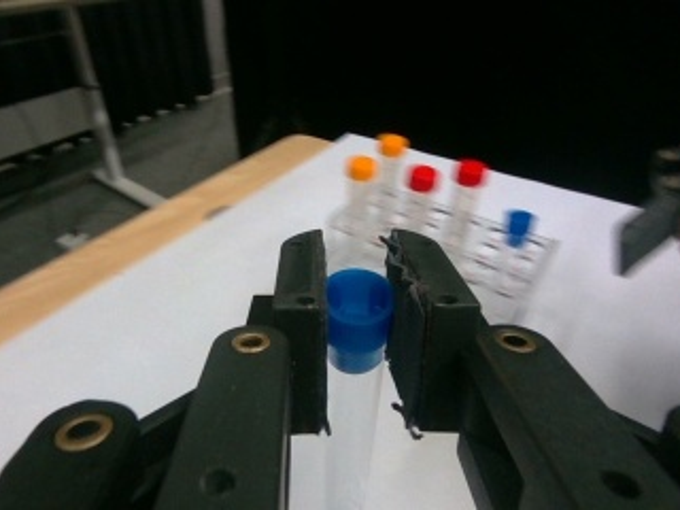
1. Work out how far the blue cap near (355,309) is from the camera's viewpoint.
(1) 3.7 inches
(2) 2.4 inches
(1) 3.7 inches
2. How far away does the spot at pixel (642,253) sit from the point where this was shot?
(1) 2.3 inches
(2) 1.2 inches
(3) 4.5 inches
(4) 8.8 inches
(4) 8.8 inches
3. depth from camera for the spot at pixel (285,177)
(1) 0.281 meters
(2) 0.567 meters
(2) 0.567 meters
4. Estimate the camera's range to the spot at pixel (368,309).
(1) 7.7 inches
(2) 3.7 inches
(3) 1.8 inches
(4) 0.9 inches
(2) 3.7 inches
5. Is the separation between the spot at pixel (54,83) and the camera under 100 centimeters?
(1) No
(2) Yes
(1) No
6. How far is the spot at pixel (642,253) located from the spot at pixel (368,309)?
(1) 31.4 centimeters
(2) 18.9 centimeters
(2) 18.9 centimeters
